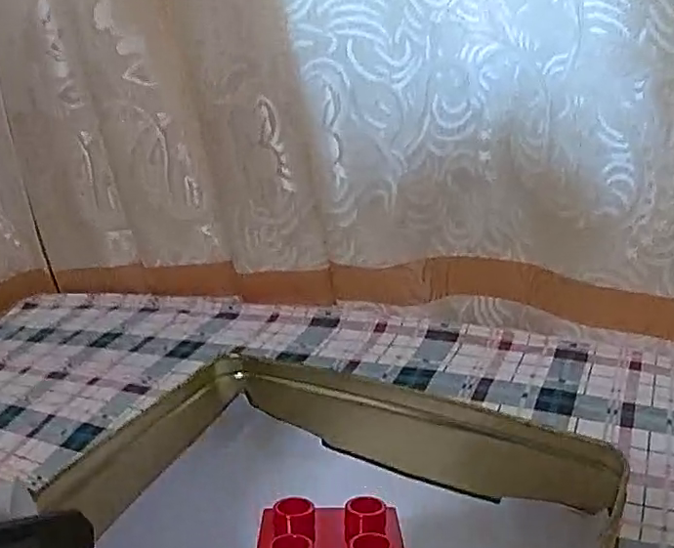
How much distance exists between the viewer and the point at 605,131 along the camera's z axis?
327mm

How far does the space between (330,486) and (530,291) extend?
0.215 meters

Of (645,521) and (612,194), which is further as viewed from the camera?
(612,194)

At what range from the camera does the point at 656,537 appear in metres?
0.212

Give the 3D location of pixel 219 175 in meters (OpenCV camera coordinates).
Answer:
(-0.087, -0.078, 0.449)

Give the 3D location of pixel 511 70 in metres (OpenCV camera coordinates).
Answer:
(0.107, -0.134, 0.356)

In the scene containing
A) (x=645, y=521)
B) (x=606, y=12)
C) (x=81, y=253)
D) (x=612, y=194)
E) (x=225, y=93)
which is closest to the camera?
(x=645, y=521)

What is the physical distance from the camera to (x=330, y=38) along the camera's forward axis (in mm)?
357

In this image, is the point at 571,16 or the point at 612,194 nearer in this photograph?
the point at 571,16

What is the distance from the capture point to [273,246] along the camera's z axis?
0.453 meters

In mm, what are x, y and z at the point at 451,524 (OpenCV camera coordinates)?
(48, 101, 227)

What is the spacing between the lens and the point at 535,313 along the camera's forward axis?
0.397 metres

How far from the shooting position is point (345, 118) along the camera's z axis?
384mm

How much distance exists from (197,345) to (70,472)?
0.205 meters

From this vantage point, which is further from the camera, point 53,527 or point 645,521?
point 645,521

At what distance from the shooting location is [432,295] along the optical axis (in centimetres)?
42.8

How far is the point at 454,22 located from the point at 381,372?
0.760ft

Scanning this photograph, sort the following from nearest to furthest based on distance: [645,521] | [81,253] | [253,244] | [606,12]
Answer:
1. [645,521]
2. [606,12]
3. [253,244]
4. [81,253]

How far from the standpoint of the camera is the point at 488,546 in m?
0.212

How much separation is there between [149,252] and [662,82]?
41.5 centimetres

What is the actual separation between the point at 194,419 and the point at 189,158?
0.800ft

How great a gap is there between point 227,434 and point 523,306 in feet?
0.734

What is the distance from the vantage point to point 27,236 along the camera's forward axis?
0.557 m
